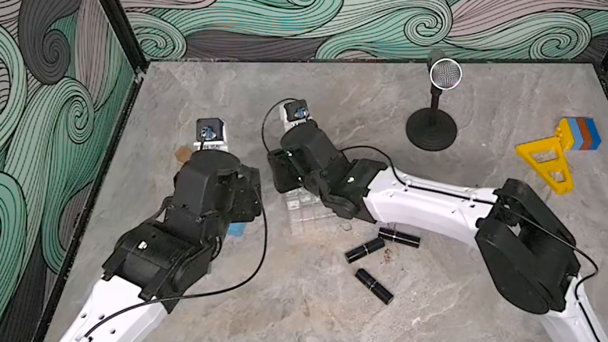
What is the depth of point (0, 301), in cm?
78.9
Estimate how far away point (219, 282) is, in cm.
88.0
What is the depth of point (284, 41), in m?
1.228
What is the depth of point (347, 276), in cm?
89.0
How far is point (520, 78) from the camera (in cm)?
121.1
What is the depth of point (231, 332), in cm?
82.9
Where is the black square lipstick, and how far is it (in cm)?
(386, 297), 85.3 cm
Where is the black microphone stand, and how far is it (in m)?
(431, 128), 1.092 m
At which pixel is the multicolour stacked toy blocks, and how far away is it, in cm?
(585, 134), 106.1 cm
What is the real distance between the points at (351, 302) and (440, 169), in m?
0.331
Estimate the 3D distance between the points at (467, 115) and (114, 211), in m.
0.765
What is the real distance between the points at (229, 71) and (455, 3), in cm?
56.9
